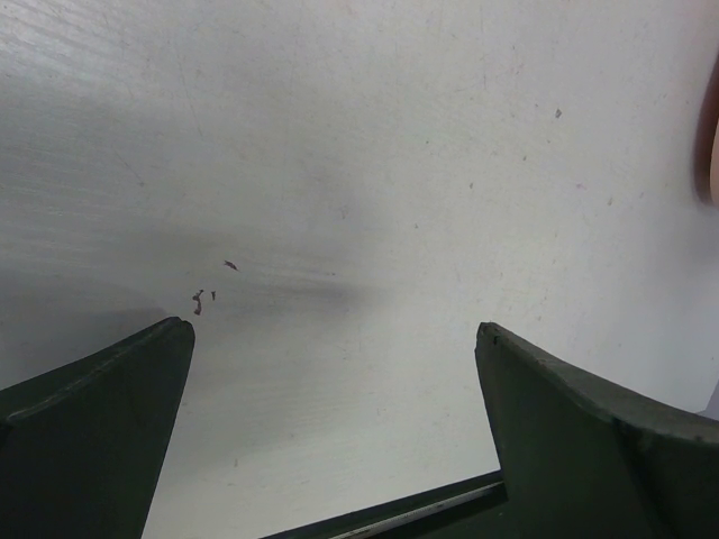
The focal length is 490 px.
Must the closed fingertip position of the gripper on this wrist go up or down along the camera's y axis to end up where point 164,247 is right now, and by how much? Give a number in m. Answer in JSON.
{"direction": "up", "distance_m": 0.025}

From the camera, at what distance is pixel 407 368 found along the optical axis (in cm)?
23.8

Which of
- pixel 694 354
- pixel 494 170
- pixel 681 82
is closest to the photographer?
pixel 494 170

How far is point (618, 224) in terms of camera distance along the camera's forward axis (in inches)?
12.95

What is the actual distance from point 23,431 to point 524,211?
238mm

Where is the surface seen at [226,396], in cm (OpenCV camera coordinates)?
(-4.9, 4.7, 17.8)

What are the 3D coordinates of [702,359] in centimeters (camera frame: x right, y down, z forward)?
(40.1, 10.6, 57.0)

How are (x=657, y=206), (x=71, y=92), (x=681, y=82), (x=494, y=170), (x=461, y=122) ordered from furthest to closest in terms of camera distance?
(x=657, y=206) > (x=681, y=82) > (x=494, y=170) > (x=461, y=122) > (x=71, y=92)

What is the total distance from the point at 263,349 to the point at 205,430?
36 mm

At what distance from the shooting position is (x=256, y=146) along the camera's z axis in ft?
0.511

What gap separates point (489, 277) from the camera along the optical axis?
0.256 m

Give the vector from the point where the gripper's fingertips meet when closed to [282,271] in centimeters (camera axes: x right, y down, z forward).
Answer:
(-1.9, -1.8, 2.7)

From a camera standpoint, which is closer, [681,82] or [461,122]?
[461,122]

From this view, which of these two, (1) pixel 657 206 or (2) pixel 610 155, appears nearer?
(2) pixel 610 155

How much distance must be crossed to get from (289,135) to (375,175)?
0.042 meters

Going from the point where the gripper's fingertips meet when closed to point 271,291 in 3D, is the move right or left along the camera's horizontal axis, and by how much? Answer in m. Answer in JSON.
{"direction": "left", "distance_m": 0.023}

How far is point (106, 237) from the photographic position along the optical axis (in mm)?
136

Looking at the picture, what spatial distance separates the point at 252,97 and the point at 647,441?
135mm

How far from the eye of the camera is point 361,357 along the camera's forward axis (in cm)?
21.5

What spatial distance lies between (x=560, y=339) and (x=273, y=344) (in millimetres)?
223

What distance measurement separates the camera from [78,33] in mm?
118

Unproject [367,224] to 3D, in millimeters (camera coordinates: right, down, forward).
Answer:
(3, -18, 194)

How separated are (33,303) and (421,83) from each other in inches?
5.97

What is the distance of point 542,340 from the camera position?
313 mm

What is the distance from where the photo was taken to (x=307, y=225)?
0.177m

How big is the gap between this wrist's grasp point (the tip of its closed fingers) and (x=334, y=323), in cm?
5.1

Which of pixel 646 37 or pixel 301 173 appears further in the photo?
pixel 646 37
